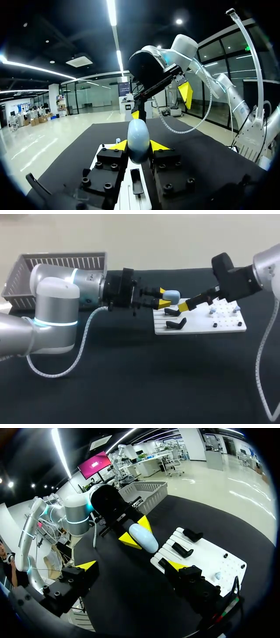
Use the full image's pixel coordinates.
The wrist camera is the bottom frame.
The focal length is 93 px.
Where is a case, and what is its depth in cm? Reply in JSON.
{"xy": [144, 537], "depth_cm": 13.2}
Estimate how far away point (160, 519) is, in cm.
37.4
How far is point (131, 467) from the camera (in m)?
3.763
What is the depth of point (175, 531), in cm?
29.9
